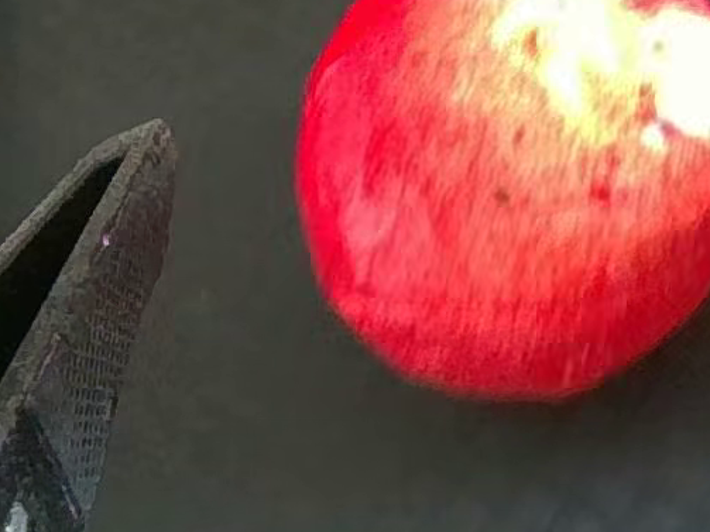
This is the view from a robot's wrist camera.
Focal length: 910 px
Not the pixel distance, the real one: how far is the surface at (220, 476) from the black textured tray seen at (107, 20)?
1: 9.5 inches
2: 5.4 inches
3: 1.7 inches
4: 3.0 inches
2
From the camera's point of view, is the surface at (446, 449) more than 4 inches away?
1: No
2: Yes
2
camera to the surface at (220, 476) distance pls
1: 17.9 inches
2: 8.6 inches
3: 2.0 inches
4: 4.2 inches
2
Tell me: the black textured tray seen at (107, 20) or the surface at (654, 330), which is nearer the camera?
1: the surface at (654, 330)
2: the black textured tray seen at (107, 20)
1
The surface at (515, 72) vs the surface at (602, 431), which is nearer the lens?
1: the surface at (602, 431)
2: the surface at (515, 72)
2
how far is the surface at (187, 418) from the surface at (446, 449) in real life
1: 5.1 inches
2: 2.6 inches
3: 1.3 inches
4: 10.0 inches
2
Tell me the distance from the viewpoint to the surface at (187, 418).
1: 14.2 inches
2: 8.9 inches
2
